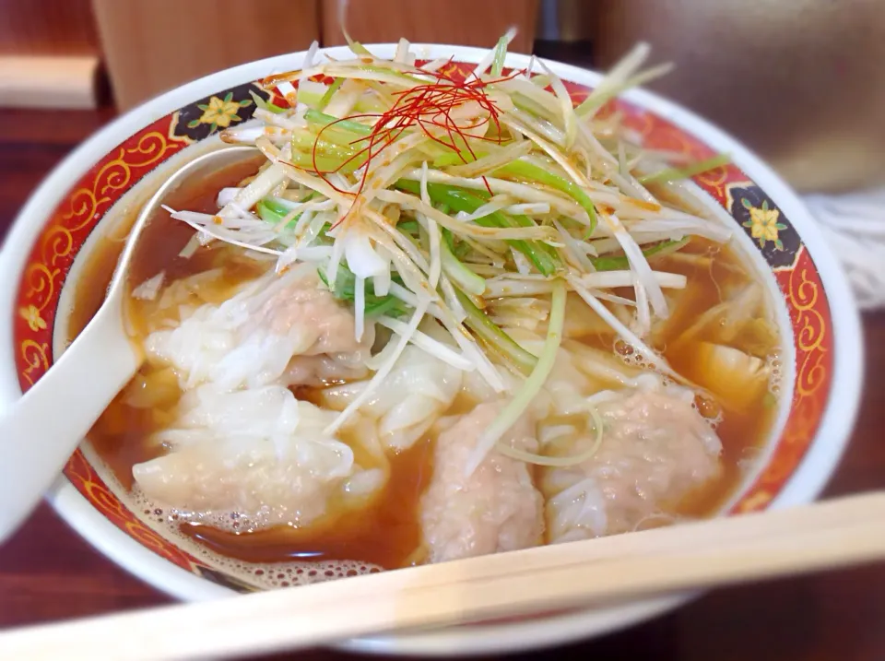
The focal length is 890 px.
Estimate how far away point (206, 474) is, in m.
0.20
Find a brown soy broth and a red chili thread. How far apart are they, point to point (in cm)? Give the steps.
Brown soy broth: at (407, 468), depth ≈ 21.7 cm
Red chili thread: at (421, 117), depth ≈ 22.6 cm
Gap in the image plane ≈ 8.8 cm
Depth gap = 22.6 - 21.7 = 0.9 cm
Straight-line distance = √(gap in the image plane² + depth gap²) = √(8.8² + 0.9²) = 8.8 cm
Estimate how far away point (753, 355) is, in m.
0.23
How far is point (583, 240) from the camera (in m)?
0.23
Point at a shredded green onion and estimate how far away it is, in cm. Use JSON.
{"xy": [529, 382], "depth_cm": 21.5}
